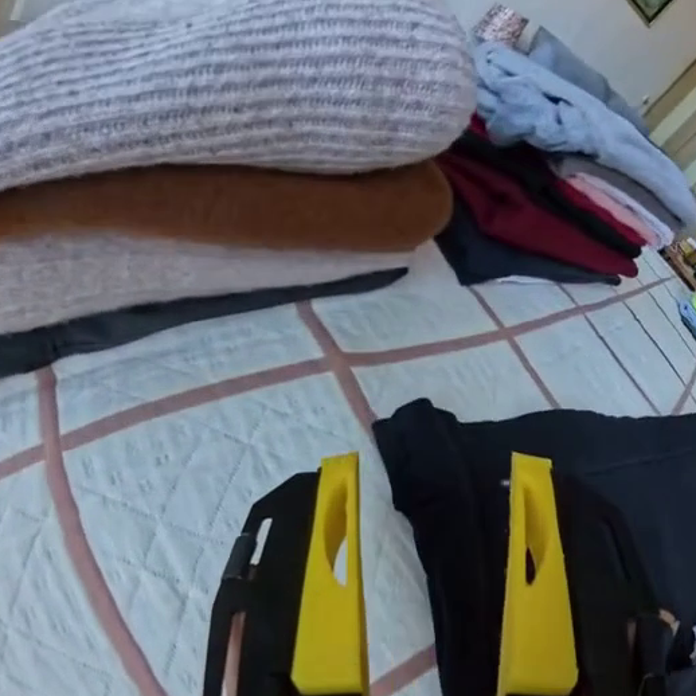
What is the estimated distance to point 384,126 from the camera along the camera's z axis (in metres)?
0.219

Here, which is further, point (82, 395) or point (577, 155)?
point (577, 155)

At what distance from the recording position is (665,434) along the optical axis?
14.53 inches

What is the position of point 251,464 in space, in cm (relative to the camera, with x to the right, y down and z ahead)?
(-6.5, 7.3, 23.8)

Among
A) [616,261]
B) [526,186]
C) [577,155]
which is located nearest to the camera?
[577,155]

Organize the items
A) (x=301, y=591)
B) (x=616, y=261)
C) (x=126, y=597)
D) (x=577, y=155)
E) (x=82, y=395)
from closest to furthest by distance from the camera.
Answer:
(x=301, y=591) < (x=126, y=597) < (x=82, y=395) < (x=577, y=155) < (x=616, y=261)

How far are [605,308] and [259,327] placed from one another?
579 millimetres

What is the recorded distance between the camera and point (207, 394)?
0.262 m

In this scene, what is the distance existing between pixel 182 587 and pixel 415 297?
13.16 inches

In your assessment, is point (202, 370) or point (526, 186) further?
point (526, 186)

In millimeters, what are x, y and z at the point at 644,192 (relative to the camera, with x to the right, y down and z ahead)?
(348, -226, 373)

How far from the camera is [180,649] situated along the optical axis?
15.5 centimetres

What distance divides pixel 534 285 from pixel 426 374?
292mm

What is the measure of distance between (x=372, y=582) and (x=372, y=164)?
27.7 centimetres

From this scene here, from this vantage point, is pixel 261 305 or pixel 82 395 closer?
pixel 82 395

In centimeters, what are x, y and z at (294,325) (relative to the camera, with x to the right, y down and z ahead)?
(-4.4, -1.9, 32.2)

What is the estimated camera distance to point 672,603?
229mm

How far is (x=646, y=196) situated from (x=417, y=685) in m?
0.581

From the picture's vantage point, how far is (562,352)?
16.96 inches

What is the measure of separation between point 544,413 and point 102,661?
41.4 cm

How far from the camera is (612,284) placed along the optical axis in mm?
577

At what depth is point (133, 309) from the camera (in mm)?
254

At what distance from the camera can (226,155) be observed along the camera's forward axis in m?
0.195
